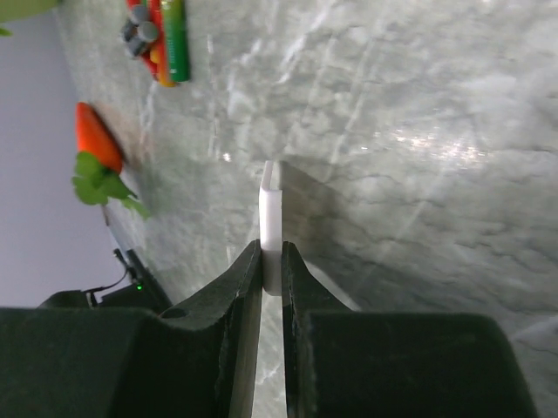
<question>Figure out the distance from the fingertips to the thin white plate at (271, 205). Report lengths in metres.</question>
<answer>0.030 m</answer>
